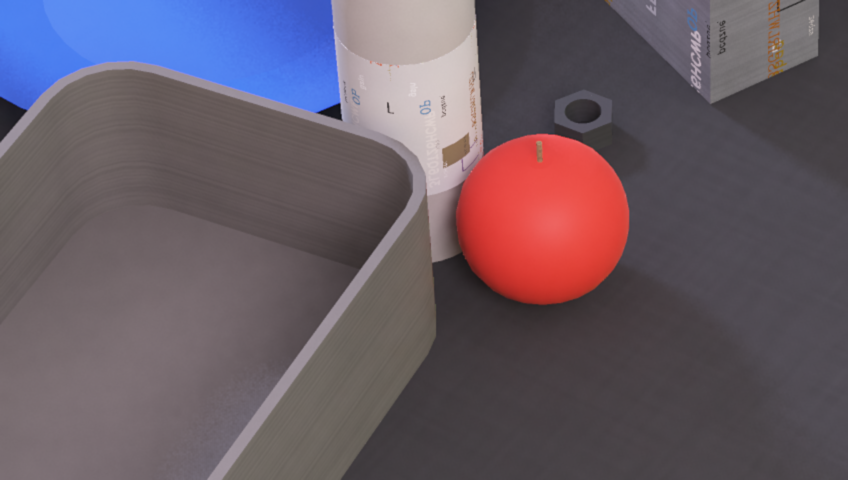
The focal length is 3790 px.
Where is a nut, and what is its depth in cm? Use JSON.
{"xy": [587, 112], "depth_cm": 171.4}
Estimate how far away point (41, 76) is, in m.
1.74
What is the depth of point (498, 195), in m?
1.59
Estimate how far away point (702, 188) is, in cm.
168.1
